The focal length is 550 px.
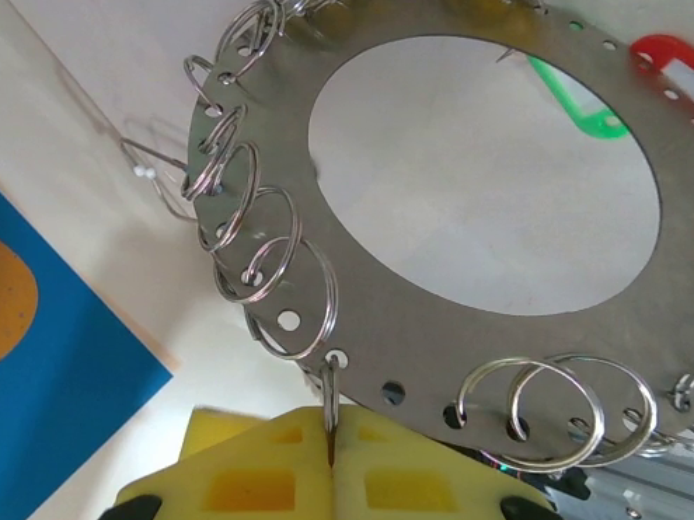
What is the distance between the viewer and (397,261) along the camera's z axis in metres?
0.356

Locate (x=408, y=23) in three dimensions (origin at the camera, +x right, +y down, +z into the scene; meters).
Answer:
(0.019, -0.074, 0.169)

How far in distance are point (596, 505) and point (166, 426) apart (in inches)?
17.61

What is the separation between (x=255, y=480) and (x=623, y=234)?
192 mm

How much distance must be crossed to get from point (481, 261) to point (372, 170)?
0.251ft

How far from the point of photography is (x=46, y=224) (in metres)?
0.578

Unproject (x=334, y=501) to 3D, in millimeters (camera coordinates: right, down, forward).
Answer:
(-2, 28, 64)

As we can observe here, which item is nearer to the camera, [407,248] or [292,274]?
[292,274]

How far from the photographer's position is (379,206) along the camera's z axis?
32.5 centimetres

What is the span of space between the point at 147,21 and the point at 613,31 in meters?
0.301

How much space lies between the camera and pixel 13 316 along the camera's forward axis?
0.557 metres

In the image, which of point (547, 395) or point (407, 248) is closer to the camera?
point (547, 395)

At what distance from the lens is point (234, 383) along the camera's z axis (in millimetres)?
679

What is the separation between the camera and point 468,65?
0.210m

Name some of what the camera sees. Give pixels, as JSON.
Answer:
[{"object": "keyring", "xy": [439, 348]}, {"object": "small split ring", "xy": [330, 379]}]

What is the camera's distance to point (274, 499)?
74 mm

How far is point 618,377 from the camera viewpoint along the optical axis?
11.7 cm

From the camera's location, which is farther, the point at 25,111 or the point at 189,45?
the point at 25,111
